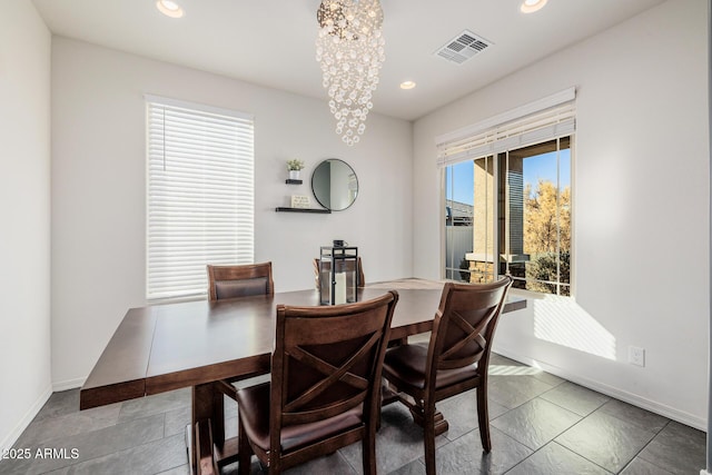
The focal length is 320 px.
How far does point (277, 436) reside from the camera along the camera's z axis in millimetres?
1106

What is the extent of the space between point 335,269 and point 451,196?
98.4 inches

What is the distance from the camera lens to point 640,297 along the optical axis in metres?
2.28

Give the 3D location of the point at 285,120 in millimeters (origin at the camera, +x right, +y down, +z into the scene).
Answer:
(-753, -1246, 3412)

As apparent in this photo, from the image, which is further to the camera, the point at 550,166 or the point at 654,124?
the point at 550,166

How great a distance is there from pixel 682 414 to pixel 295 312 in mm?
2692

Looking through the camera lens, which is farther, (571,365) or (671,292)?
(571,365)

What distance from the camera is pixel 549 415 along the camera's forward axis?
7.15ft

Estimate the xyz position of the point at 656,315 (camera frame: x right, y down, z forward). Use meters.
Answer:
(2.06, 0.53, 2.19)

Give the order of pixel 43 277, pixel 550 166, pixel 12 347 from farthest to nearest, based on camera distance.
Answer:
pixel 550 166
pixel 43 277
pixel 12 347

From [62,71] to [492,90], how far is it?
3762 mm

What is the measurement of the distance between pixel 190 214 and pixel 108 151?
0.78 m

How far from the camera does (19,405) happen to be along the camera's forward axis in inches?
78.0

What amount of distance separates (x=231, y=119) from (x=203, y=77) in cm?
43

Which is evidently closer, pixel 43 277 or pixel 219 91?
pixel 43 277

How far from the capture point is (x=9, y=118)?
188cm

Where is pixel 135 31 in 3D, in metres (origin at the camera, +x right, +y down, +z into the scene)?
(-1.67, -1.55, 2.42)

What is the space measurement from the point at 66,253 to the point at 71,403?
44.1 inches

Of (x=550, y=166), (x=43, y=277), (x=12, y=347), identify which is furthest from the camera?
(x=550, y=166)

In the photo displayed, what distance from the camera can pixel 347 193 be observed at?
12.4 ft

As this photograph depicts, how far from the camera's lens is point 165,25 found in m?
2.34

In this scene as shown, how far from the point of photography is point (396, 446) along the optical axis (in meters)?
1.85

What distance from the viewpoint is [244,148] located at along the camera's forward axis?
10.6ft
